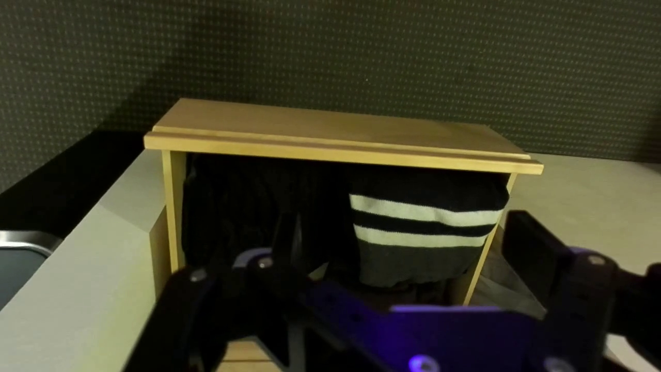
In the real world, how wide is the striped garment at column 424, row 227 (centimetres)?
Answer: 24.6 centimetres wide.
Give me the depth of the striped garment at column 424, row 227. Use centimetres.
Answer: It's about 63.9 centimetres away.
